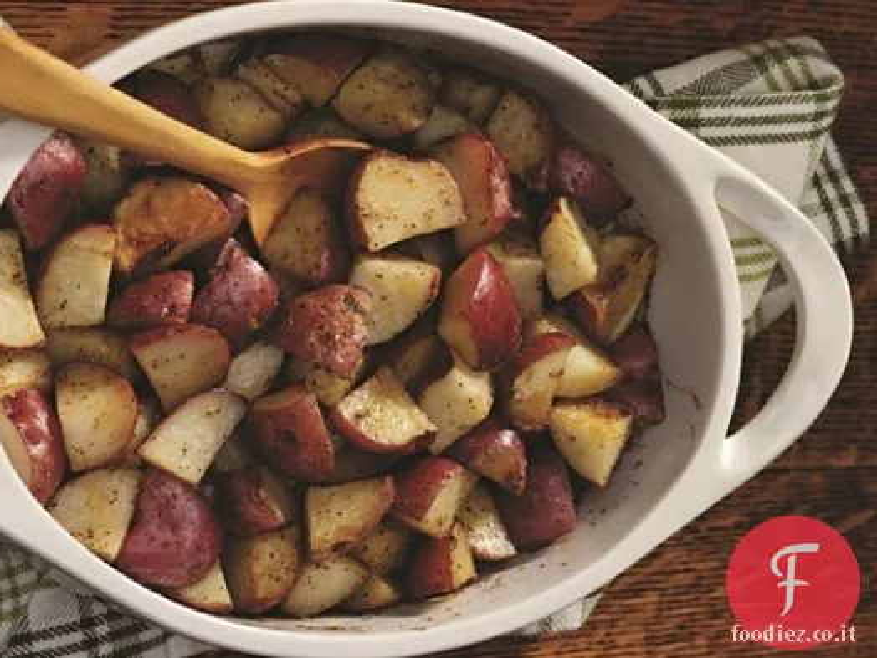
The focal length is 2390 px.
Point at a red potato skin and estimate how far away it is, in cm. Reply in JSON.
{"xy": [47, 190], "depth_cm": 75.5}
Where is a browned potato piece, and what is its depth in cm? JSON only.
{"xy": [166, 223], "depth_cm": 77.0}
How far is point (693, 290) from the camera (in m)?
0.824
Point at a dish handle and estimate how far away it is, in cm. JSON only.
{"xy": [810, 317], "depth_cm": 82.1}
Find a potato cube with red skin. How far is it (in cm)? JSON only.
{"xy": [477, 188], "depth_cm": 80.0}
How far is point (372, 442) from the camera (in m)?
0.796
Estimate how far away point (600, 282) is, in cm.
83.0
